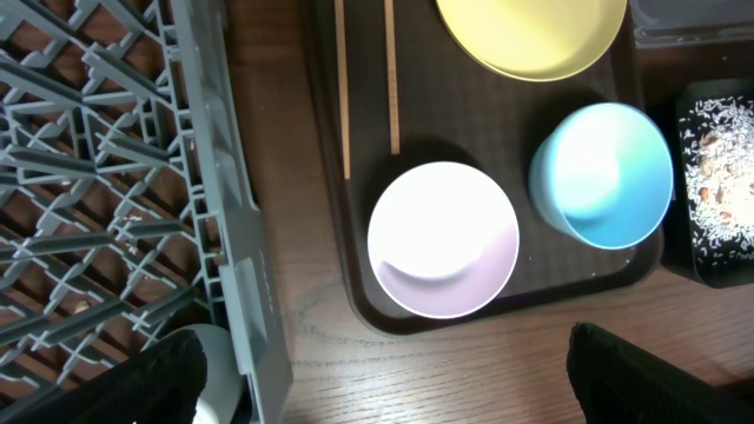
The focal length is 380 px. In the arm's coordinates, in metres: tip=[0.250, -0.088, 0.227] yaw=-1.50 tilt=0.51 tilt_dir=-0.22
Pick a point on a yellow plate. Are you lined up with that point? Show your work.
Yellow plate: pixel (537, 40)
Spot straight below the gripper: (335, 260)
Gap right in the image ≈ 0.184 m
Gap up in the image ≈ 0.204 m
Image right, in the arm's axes = (cos(yaw), sin(yaw)) = (cos(-1.50), sin(-1.50)) = (0.071, -0.997)
Image up, in the arm's axes = (-sin(yaw), cos(yaw)) = (0.997, 0.071)
Move = gap right × image right + gap up × image up = 0.184 × (0.071, -0.997) + 0.204 × (0.997, 0.071) = (0.216, -0.169) m
New position = tip + move = (0.250, -0.088) + (0.216, -0.169) = (0.466, -0.257) m
Distance to move = √(0.216² + (-0.169)²) = 0.274 m
Lined up (within 0.02 m)? 0.274 ≥ 0.02, so no
